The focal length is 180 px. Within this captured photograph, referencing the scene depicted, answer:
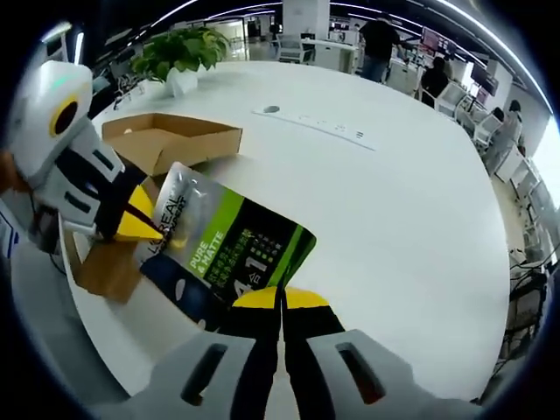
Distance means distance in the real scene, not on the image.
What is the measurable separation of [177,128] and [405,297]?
1.586ft

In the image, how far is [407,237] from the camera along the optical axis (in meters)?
0.206

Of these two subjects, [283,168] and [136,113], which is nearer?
[283,168]

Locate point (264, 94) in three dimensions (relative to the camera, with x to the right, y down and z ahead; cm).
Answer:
(-4.7, -33.1, 46.7)

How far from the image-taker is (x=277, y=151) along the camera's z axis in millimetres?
303

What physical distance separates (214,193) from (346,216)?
0.162 m

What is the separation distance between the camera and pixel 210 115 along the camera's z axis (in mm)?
401

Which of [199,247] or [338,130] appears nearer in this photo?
[199,247]

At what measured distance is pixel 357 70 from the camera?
2006 mm

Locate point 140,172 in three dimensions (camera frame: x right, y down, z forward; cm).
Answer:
(-15.2, -3.7, 15.5)

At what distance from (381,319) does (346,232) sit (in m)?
0.116

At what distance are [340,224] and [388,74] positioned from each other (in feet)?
9.441

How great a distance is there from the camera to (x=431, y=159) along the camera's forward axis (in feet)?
0.999

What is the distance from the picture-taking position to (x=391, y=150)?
1.027ft

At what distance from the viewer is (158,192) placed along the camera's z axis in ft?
0.563

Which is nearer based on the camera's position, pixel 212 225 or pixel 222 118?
pixel 212 225

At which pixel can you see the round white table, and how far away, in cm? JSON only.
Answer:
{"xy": [402, 201], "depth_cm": 24.0}

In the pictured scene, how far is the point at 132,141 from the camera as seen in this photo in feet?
0.820
